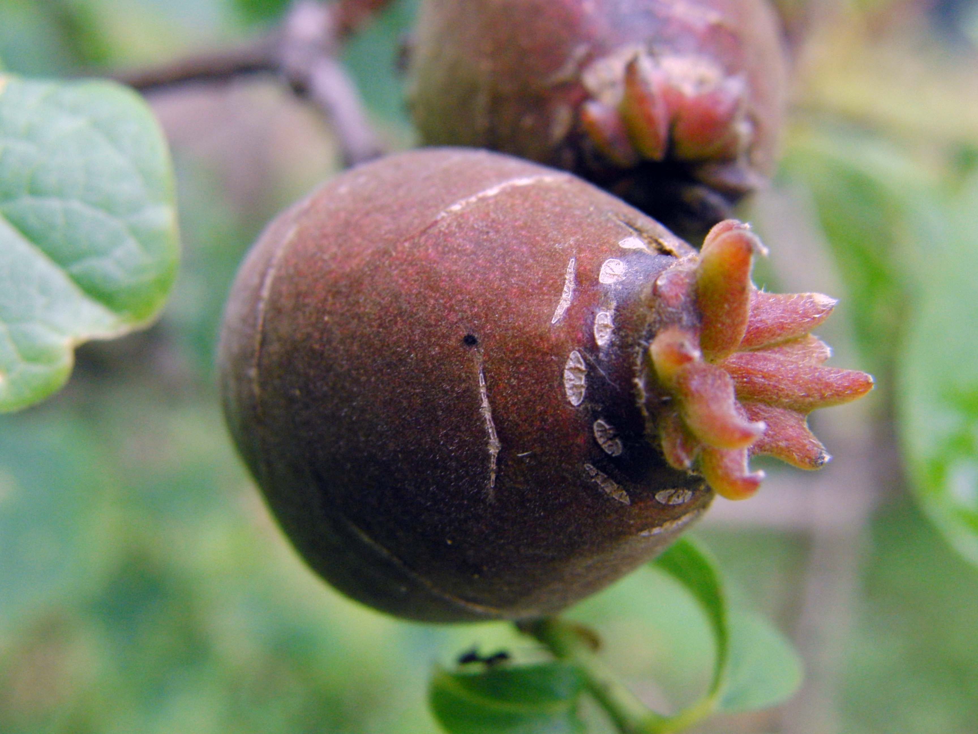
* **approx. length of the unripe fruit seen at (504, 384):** 4.2 cm
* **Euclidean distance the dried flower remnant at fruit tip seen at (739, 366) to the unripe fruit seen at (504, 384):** 1.5 cm
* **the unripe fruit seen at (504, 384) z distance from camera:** 7.6 cm
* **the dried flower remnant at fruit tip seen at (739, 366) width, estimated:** 1.7 cm
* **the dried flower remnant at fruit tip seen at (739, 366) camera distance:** 7.6 cm
